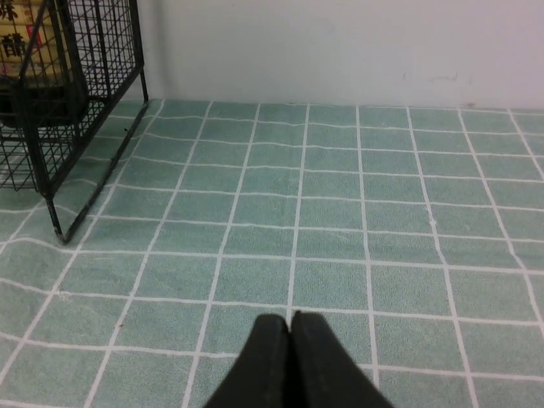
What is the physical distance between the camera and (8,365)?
1.038 ft

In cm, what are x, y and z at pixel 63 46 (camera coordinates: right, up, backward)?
(-14.3, 10.8, -40.4)

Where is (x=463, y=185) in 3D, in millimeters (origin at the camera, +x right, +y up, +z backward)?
(154, 14, -470)

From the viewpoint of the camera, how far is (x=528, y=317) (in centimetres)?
34.6

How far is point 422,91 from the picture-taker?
0.59 meters

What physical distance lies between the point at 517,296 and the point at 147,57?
0.41 metres

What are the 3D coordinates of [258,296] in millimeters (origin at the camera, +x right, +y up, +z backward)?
(-8, -57, -361)

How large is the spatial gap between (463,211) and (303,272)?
5.57 inches

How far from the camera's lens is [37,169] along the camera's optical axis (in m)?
0.37

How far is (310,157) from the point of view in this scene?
511mm

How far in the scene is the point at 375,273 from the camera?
1.246 feet

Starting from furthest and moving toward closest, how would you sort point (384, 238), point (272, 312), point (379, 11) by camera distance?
point (379, 11)
point (384, 238)
point (272, 312)

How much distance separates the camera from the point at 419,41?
558 millimetres

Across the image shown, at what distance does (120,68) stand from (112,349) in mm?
314

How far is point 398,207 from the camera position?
0.44m

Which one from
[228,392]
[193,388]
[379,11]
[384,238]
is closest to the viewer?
[228,392]

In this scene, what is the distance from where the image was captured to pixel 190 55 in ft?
1.92

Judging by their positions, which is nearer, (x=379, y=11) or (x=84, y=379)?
(x=84, y=379)

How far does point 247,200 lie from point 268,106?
7.08 inches

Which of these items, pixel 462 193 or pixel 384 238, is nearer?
pixel 384 238

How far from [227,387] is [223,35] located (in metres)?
0.52

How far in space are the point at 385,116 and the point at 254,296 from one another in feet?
0.94

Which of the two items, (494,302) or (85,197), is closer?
(494,302)
